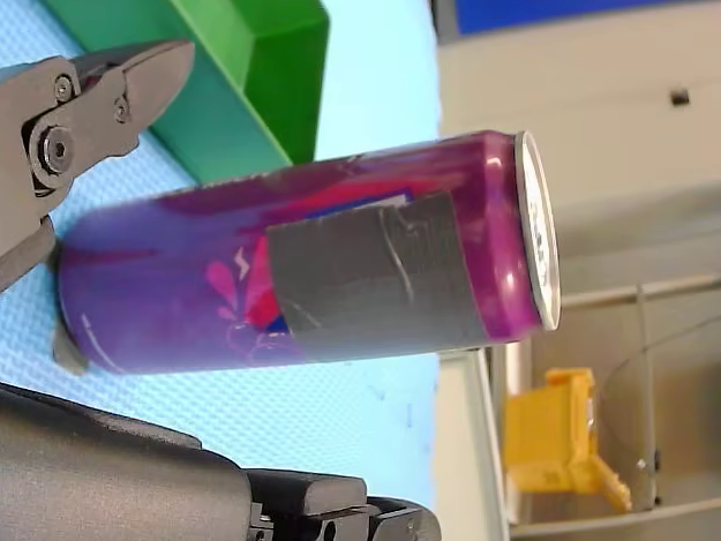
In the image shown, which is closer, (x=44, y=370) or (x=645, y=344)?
(x=44, y=370)

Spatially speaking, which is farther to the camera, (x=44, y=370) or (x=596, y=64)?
(x=596, y=64)

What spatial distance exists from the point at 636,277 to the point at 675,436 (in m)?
0.481

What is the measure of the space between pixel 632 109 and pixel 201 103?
1.930 m

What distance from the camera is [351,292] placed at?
0.209 metres

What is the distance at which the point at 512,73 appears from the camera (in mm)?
2235

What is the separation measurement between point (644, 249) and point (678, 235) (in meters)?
0.109

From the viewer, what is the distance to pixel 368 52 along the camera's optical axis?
68.2cm

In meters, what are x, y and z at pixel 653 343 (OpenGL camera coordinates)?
(0.713, -0.184, -1.922)

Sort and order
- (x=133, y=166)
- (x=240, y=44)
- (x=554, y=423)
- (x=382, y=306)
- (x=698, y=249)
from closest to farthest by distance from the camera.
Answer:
1. (x=382, y=306)
2. (x=133, y=166)
3. (x=240, y=44)
4. (x=554, y=423)
5. (x=698, y=249)

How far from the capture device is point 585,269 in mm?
2175

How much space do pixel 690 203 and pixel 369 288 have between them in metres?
1.945

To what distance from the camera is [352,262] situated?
0.206 meters

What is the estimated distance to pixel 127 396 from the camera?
0.281 meters

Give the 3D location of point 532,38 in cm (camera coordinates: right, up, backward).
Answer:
(48.9, 65.0, -226.3)

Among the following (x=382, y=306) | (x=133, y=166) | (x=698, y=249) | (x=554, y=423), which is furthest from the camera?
(x=698, y=249)

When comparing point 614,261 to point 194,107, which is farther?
point 614,261

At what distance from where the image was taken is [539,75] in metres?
2.199

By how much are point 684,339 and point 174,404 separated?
1.815 m

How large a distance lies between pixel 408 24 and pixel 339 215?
2.157 ft

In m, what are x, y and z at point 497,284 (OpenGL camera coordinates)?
(0.032, -0.003, -0.196)

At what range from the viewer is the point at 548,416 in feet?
5.413

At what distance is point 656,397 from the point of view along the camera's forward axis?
6.164 feet
